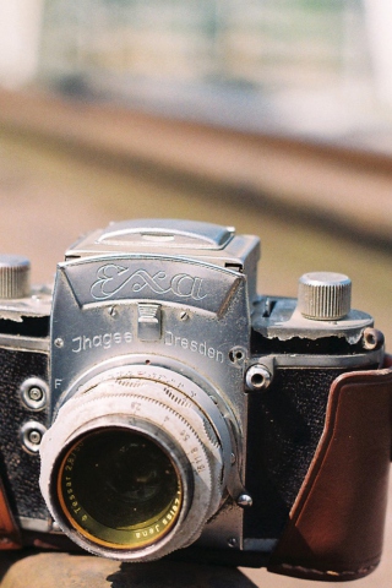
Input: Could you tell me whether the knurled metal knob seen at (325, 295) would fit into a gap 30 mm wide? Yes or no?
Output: Yes
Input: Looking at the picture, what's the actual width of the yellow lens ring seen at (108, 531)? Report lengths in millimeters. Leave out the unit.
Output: 35
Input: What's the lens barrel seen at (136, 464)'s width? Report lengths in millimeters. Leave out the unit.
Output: 54
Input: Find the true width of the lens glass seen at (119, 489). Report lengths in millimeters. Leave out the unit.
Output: 35
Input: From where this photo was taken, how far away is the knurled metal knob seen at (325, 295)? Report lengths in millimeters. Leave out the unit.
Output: 514
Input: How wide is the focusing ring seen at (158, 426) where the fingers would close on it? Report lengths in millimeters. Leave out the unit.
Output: 54
